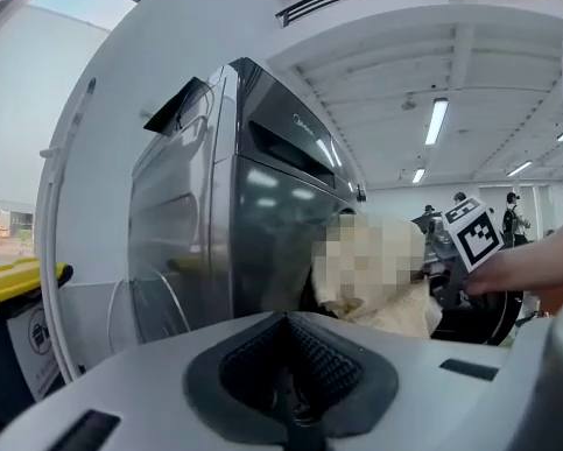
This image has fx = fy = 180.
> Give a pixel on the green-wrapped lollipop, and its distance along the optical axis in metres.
I can't tell, because I don't see any green-wrapped lollipop.
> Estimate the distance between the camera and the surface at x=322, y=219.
The surface at x=322, y=219 sits 0.239 m from the camera.
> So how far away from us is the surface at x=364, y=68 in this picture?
The depth of the surface at x=364, y=68 is 1.540 m.
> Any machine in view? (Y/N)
Y
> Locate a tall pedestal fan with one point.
I can't find the tall pedestal fan in this picture.
